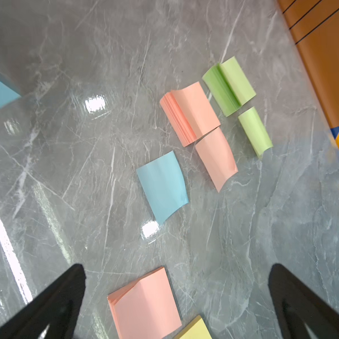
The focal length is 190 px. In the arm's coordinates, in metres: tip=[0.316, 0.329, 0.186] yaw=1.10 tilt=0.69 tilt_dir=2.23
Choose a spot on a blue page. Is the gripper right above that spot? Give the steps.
Blue page: at (164, 185)
Where the gripper would land: (135, 224)
Gap right in the picture ≈ 0.037 m
Gap up in the picture ≈ 0.050 m
Picture right, in the arm's axes = (cos(yaw), sin(yaw)) = (cos(1.10), sin(1.10)) = (0.454, 0.891)
Picture up, in the arm's axes = (-sin(yaw), cos(yaw)) = (-0.891, 0.454)
Move = gap right × picture right + gap up × picture up = 0.037 × (0.454, 0.891) + 0.050 × (-0.891, 0.454) = (-0.028, 0.056) m
Goal = tip + move = (0.316, 0.329) + (-0.028, 0.056) = (0.288, 0.385) m
Length of the move = √((-0.028)² + 0.056²) = 0.063 m
Lined up (within 0.02 m)? 0.063 ≥ 0.02, so no
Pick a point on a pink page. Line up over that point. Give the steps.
Pink page: at (217, 158)
Where the gripper would land: (135, 224)
Gap right in the picture ≈ 0.130 m
Gap up in the picture ≈ 0.094 m
Picture right, in the arm's axes = (cos(yaw), sin(yaw)) = (cos(1.10), sin(1.10)) = (0.454, 0.891)
Picture up, in the arm's axes = (-sin(yaw), cos(yaw)) = (-0.891, 0.454)
Move = gap right × picture right + gap up × picture up = 0.130 × (0.454, 0.891) + 0.094 × (-0.891, 0.454) = (-0.025, 0.159) m
Goal = tip + move = (0.316, 0.329) + (-0.025, 0.159) = (0.291, 0.488) m
Length of the move = √((-0.025)² + 0.159²) = 0.161 m
Lined up already (within 0.02 m)? 0.161 ≥ 0.02, so no
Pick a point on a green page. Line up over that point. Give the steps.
Green page: at (255, 132)
Where the gripper would land: (135, 224)
Gap right in the picture ≈ 0.203 m
Gap up in the picture ≈ 0.143 m
Picture right, in the arm's axes = (cos(yaw), sin(yaw)) = (cos(1.10), sin(1.10)) = (0.454, 0.891)
Picture up, in the arm's axes = (-sin(yaw), cos(yaw)) = (-0.891, 0.454)
Move = gap right × picture right + gap up × picture up = 0.203 × (0.454, 0.891) + 0.143 × (-0.891, 0.454) = (-0.035, 0.246) m
Goal = tip + move = (0.316, 0.329) + (-0.035, 0.246) = (0.281, 0.575) m
Length of the move = √((-0.035)² + 0.246²) = 0.248 m
Lined up already (within 0.02 m)? 0.248 ≥ 0.02, so no
